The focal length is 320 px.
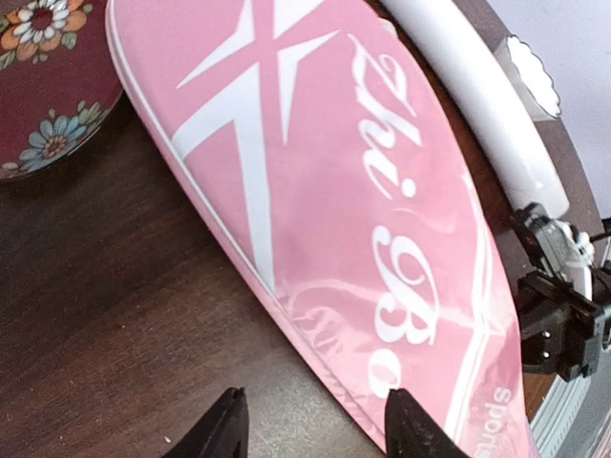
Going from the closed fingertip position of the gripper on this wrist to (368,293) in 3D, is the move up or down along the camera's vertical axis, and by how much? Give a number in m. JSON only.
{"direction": "up", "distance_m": 0.022}

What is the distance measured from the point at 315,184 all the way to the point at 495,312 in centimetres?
15.8

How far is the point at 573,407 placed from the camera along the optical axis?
342 millimetres

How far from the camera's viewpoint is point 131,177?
0.18 metres

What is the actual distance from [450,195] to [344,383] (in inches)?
5.48

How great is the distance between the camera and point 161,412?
0.525ft

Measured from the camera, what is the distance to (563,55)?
428 millimetres

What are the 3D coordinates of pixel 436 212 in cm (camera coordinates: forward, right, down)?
(19.7, 7.9, -1.7)

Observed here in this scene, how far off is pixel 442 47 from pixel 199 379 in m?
0.35

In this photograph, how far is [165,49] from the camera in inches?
5.87

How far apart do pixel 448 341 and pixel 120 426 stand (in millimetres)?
218

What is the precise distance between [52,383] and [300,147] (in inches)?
8.11

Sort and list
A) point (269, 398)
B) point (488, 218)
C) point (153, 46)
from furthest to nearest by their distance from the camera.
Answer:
point (488, 218) → point (269, 398) → point (153, 46)

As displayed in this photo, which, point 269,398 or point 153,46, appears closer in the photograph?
point 153,46

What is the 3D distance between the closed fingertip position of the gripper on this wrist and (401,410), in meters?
0.03

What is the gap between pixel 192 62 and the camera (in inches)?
6.08

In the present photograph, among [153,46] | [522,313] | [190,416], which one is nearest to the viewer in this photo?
[153,46]

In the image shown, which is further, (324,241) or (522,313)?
(522,313)

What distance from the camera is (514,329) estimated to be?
205mm

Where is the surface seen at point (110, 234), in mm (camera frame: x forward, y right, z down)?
(166, -121, -3)

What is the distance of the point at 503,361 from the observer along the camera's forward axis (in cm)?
20.4

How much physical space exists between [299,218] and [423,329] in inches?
4.20

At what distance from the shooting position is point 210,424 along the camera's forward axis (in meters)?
0.07

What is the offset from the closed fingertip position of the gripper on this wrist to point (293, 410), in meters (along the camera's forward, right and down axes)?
(0.099, -0.014, 0.061)

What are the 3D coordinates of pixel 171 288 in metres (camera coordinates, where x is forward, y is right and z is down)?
(0.176, -0.084, 0.029)

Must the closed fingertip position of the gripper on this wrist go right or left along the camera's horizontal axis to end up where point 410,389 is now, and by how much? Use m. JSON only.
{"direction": "right", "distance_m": 0.064}

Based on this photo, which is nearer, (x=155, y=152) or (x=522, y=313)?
(x=155, y=152)
